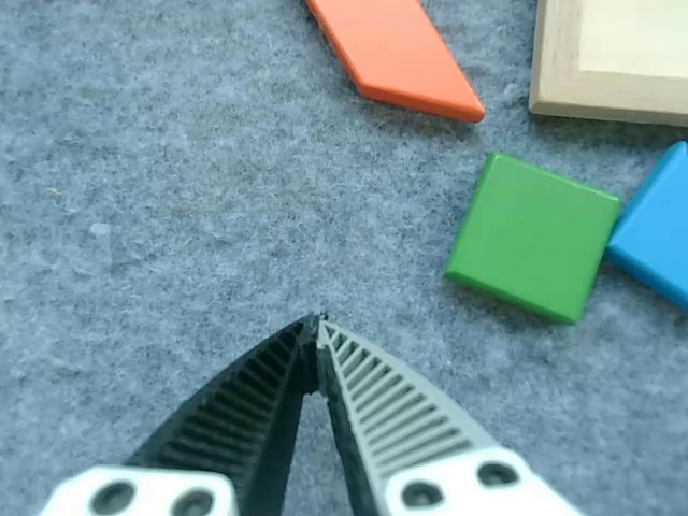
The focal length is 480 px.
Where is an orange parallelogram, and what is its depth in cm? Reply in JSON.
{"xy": [391, 48], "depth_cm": 13.1}
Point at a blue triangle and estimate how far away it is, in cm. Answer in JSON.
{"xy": [656, 242], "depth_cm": 12.3}
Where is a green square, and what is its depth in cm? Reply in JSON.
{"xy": [532, 237], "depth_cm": 12.4}
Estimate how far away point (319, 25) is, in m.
0.143
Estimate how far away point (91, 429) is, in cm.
13.8
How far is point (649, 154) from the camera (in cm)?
13.3
